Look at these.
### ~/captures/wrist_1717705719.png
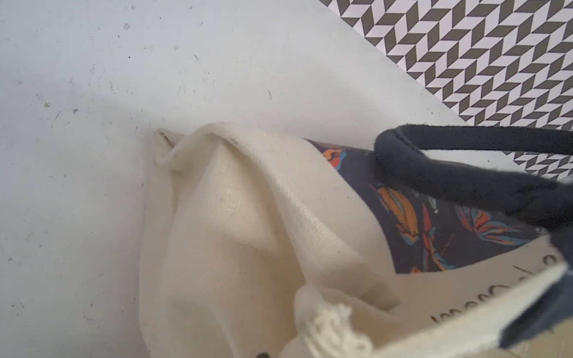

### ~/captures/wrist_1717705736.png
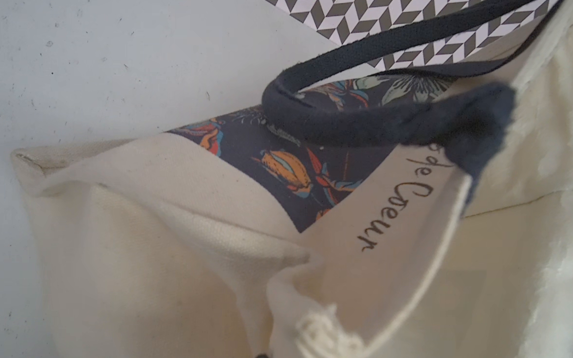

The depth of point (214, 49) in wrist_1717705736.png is 0.428 meters.
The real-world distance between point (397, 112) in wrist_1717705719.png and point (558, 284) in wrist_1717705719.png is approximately 0.496 meters.
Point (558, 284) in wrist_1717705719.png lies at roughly 0.093 meters from the camera.
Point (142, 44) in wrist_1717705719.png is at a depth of 0.297 meters.
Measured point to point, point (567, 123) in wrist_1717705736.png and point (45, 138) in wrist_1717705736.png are 0.346 meters apart.
